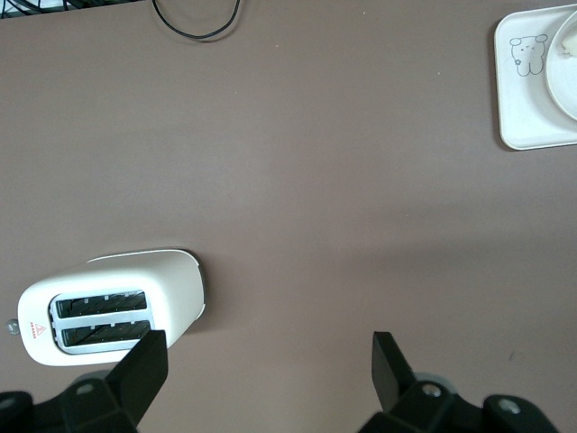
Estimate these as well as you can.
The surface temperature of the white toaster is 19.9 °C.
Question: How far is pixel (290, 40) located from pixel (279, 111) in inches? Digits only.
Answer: 4.7

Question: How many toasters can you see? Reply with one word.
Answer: One

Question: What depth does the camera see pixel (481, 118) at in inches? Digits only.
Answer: 23.0

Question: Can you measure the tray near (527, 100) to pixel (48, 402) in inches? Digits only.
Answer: 27.8

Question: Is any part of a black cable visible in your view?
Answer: Yes, a black cable curves in at the top edge.

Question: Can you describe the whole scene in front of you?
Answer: A white two-slot toaster sits on a plain grey-brown surface at the lower left, and a white tray with a cartoon animal drawing holds a round white dish at the upper right. Black cables show along the top left, and two dark gripper fingers reach in from the bottom edge.

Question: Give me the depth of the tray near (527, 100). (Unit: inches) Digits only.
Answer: 22.5

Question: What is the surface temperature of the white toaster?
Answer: The white toaster's surface temperature is 19.9 °C.

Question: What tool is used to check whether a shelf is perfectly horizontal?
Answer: A spirit level

